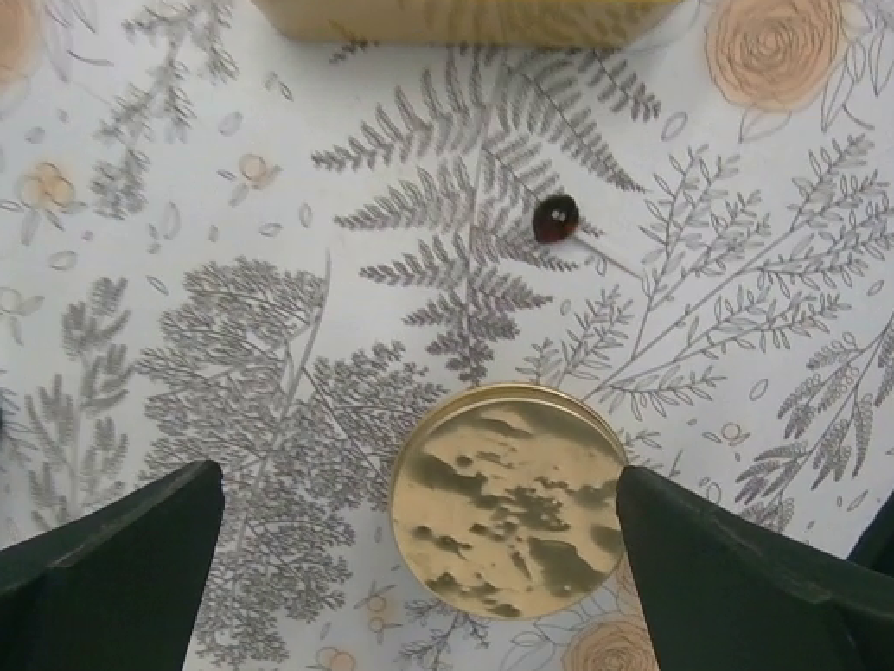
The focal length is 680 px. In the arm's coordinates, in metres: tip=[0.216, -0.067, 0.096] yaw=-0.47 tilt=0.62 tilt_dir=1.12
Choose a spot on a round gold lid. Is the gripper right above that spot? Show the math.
Round gold lid: pixel (502, 495)
Spot straight below the gripper: (427, 390)
Gap right in the picture: about 0.026 m
Gap up in the picture: about -0.033 m
Picture right, in the arm's axes = (cos(yaw), sin(yaw)) = (cos(-0.47), sin(-0.47)) = (0.892, -0.453)
Picture up, in the arm's axes = (-sin(yaw), cos(yaw)) = (0.453, 0.892)
Move = gap right * picture right + gap up * picture up = 0.026 * (0.892, -0.453) + (-0.033) * (0.453, 0.892) = (0.008, -0.041) m
Goal = tip + move = (0.216, -0.067) + (0.008, -0.041) = (0.224, -0.108) m
Length of the move = sqrt(0.008^2 + (-0.041)^2) = 0.042 m
Lined up (within 0.02 m)? 0.042 >= 0.02, so no
